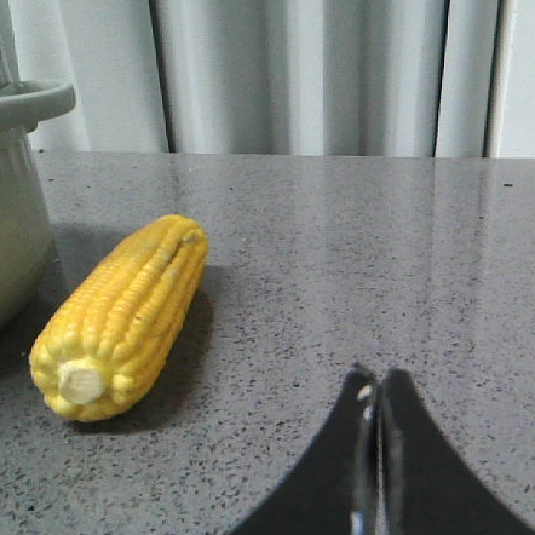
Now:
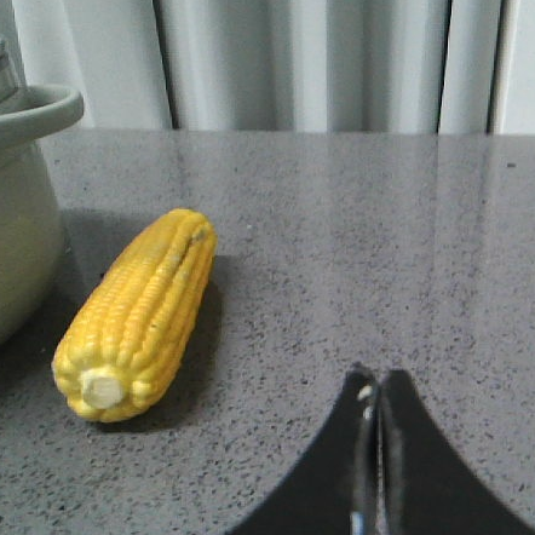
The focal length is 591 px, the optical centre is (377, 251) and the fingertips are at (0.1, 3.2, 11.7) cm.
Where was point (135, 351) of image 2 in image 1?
[118, 342]
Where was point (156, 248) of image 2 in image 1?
[145, 246]
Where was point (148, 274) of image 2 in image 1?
[135, 269]
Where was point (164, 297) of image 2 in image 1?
[150, 292]
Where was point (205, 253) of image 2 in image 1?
[196, 256]
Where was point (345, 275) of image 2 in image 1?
[340, 284]
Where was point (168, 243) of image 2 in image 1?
[158, 243]
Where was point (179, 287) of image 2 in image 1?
[167, 284]
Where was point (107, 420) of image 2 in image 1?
[85, 419]
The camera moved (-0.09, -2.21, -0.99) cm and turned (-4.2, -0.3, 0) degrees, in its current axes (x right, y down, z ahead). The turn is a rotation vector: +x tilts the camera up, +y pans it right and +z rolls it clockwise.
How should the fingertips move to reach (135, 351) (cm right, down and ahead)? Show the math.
In image 1: (118, 342)
Lens distortion: small
Without the rotation = (118, 342) rotated by (4.2, 0.3, 0) degrees = (124, 298)
Shift in y = 298 - 351 = -53 px
Pixels from centre = 298 - 251 = 47 px
Depth = (focal length · move down - pixels from centre · move ahead) / shift = (591 · (-2.21) - 47 · (-0.99)) / (-53) = (-1306.11 - (-46.53)) / (-53) = -1259.58 / (-53) = 23.8 cm
Right of the camera = (x - centre x) · depth / focal length = (135 - 377) · 23.8 / 591 = -9.7 cm
Down from the camera = (y - centre y) · depth / focal length = (351 - 251) · 23.8 / 591 = 4.0 cm
Offset = (right, down, depth) - fingertips = (-9.7, 4.0, 23.8) - (0.1, 3.2, 11.7) = (-9.8, 0.8, 12.1) cm
Between the fingers? no
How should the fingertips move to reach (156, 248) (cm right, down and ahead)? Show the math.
In image 1: (145, 246)
Lens distortion: small
Without the rotation = (145, 246) rotated by (4.2, 0.3, 0) degrees = (148, 203)
Shift in y = 203 - 248 = -45 px
Pixels from centre = 203 - 251 = -48 px
Depth = (focal length · move down - pixels from centre · move ahead) / shift = (591 · (-2.21) - (-48) · (-0.99)) / (-45) = (-1306.11 - 47.52) / (-45) = -1353.63 / (-45) = 30.1 cm
Right of the camera = (x - centre x) · depth / focal length = (156 - 377) · 30.1 / 591 = -11.3 cm
Down from the camera = (y - centre y) · depth / focal length = (248 - 251) · 30.1 / 591 = -0.2 cm
Offset = (right, down, depth) - fingertips = (-11.3, -0.2, 30.1) - (0.1, 3.2, 11.7) = (-11.4, -3.4, 18.4) cm
Between the fingers? no
